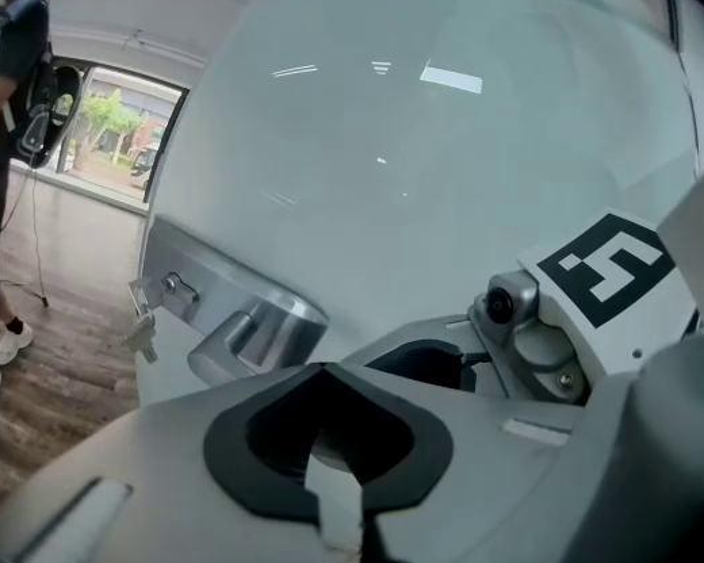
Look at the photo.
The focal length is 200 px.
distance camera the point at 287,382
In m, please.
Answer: ~0.082 meters.
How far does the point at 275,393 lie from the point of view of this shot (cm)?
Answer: ~7.4 centimeters.
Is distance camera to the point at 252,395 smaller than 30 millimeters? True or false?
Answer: False.
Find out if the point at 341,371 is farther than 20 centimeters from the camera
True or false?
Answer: False.
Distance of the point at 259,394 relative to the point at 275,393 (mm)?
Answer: ~7 millimeters.
